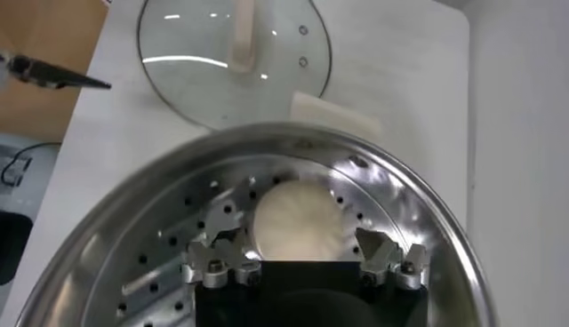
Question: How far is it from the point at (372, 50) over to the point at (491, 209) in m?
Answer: The actual distance between the point at (372, 50) and the point at (491, 209) is close to 0.310 metres.

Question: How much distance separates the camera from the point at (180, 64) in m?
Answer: In camera coordinates, the point at (180, 64) has a depth of 0.401 metres.

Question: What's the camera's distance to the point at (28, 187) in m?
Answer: The picture puts the point at (28, 187) at a depth of 0.764 metres.

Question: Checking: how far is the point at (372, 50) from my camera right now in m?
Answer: The point at (372, 50) appears at a camera distance of 0.481 metres.

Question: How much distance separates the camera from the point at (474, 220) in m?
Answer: The point at (474, 220) is at a depth of 0.460 metres.

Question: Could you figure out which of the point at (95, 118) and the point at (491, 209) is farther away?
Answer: Between the point at (95, 118) and the point at (491, 209), the greater distance from the camera belongs to the point at (491, 209).

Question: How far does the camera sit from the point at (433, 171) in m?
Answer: From the viewpoint of this photo, the point at (433, 171) is 0.468 metres away.

